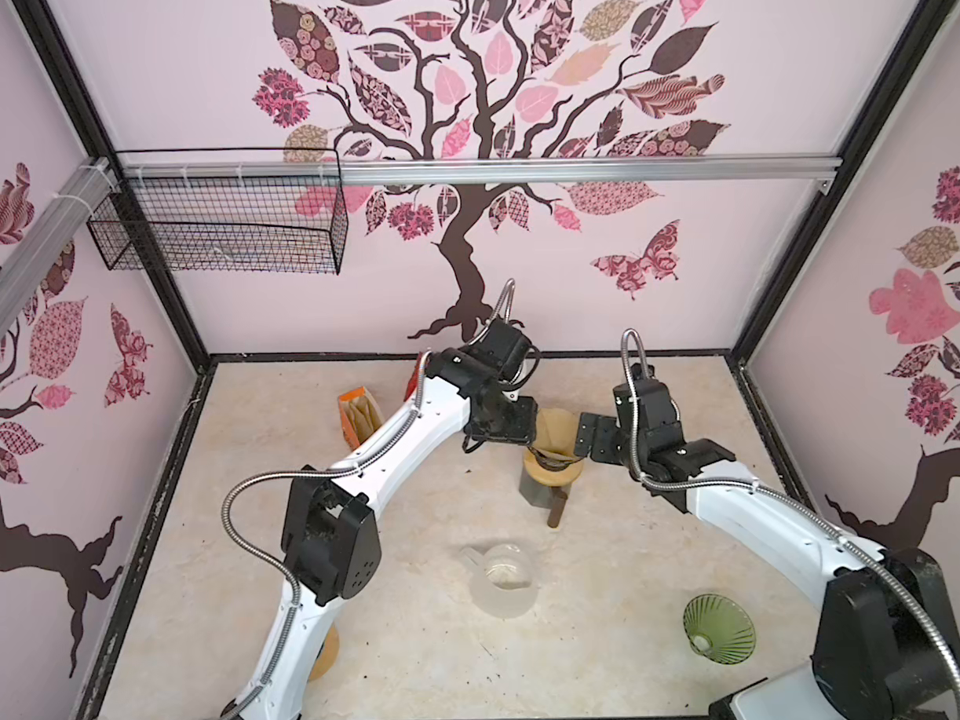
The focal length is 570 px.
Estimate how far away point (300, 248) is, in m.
0.86
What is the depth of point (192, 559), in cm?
94.0
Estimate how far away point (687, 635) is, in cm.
79.2
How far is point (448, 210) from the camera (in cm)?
103.0
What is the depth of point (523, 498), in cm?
101.0
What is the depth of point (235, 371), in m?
1.21
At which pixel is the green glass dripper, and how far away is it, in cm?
(717, 628), 84.4 cm
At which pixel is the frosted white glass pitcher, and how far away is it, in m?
(504, 582), 0.916 m
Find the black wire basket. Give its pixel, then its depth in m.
(190, 212), 0.963 m
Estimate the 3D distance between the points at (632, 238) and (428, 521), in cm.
64.9
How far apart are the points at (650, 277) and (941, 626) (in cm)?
83.5
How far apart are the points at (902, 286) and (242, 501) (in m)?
0.96
